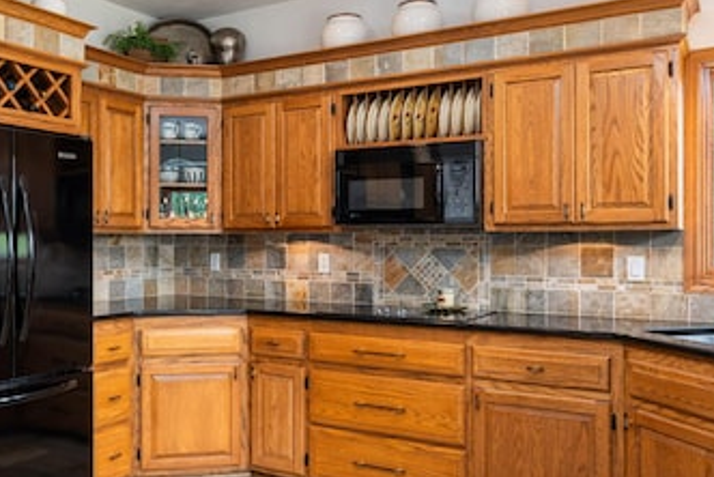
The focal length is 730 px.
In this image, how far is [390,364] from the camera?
11.7 ft

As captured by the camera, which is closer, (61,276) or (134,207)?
(61,276)

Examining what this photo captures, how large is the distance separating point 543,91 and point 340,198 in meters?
1.12

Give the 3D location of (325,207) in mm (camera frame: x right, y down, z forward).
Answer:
(-181, -170, 3991)

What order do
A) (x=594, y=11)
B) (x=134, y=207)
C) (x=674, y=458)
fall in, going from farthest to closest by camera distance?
1. (x=134, y=207)
2. (x=594, y=11)
3. (x=674, y=458)

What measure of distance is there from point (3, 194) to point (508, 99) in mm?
2323

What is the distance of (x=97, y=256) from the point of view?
4.13 m

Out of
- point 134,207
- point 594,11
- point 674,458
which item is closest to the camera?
point 674,458

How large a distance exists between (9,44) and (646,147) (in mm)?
2768

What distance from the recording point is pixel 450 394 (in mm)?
3433

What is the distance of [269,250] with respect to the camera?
14.9 feet

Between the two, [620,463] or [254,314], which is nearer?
[620,463]

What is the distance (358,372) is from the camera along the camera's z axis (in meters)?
3.64

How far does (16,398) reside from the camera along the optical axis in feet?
9.49

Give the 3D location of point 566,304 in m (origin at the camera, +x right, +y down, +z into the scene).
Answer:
(1.01, 0.32, 3.79)

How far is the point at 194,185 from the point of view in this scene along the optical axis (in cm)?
424

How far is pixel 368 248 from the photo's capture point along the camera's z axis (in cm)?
427

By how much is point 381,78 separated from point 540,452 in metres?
1.97

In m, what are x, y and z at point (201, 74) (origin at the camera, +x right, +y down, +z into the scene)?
(-0.93, -0.98, 4.25)

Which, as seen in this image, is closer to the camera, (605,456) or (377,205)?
(605,456)

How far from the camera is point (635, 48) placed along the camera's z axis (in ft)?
11.0

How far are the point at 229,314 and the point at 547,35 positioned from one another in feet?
6.83

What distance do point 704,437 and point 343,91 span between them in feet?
7.60
